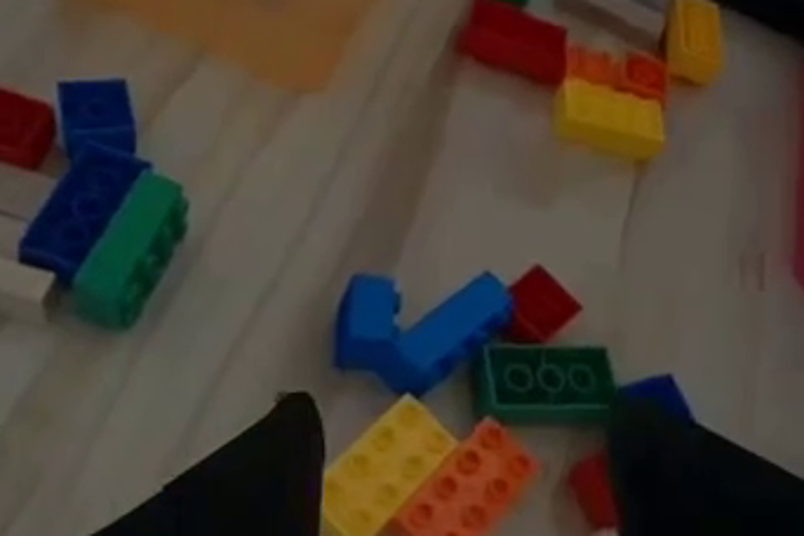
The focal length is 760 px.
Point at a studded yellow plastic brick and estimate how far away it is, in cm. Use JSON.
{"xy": [386, 464], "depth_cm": 31.3}
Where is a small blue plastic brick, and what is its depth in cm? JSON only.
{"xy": [95, 99], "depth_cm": 35.8}
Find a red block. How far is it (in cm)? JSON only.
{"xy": [5, 125], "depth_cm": 34.1}
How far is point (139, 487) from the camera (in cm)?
30.2
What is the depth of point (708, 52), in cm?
51.1
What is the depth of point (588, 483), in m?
0.338
